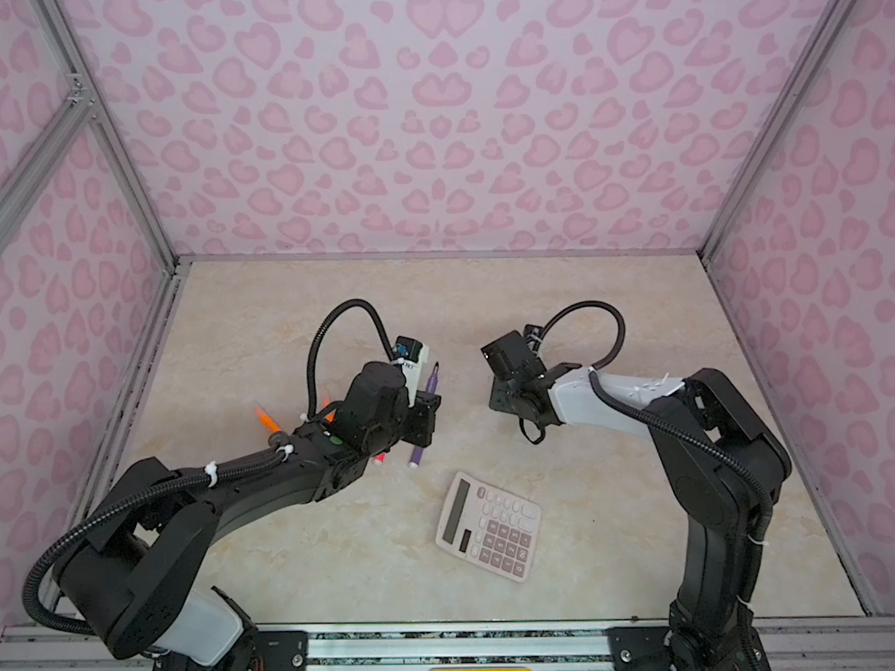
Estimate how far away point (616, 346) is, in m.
0.76
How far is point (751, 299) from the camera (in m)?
1.13
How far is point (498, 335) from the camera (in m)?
1.09
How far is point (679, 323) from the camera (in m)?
1.12
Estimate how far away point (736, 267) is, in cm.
118.5
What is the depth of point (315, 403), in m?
0.70
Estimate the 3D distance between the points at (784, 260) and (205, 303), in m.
1.12
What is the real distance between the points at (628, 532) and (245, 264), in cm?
89.4
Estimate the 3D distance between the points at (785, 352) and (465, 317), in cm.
59.2
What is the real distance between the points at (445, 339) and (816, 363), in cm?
63.8
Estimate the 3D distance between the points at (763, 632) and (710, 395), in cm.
45.2
